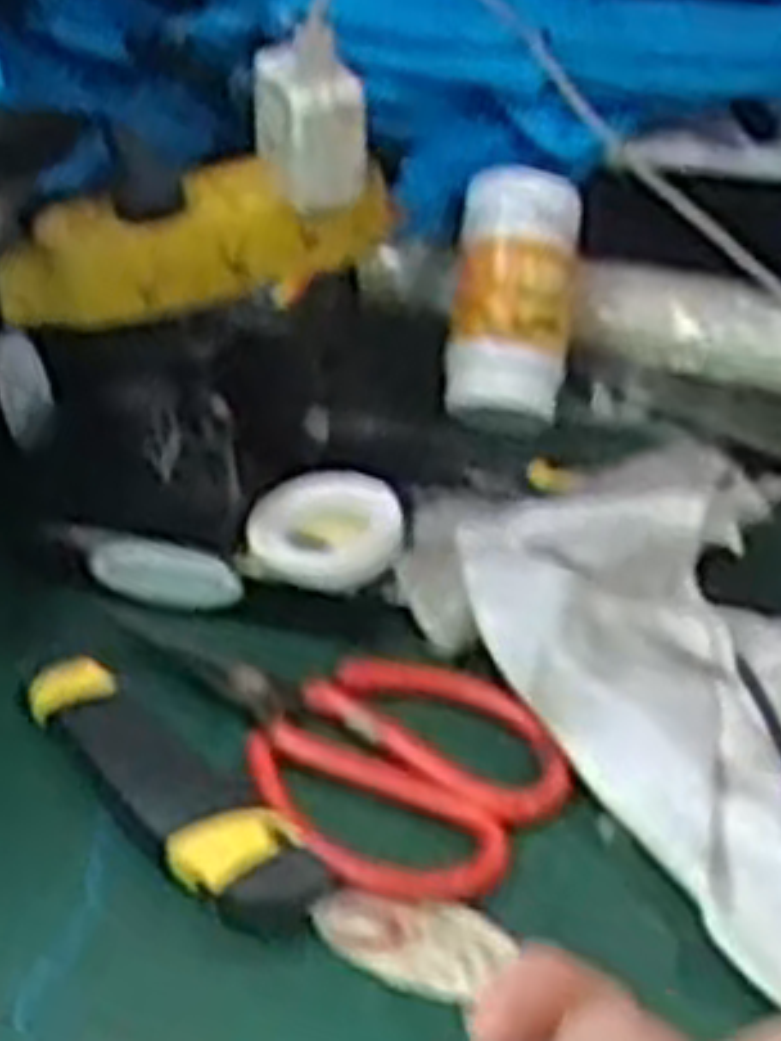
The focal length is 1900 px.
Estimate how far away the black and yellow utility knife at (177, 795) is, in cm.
66.0
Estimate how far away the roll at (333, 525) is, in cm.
76.3
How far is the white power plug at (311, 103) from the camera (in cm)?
75.5
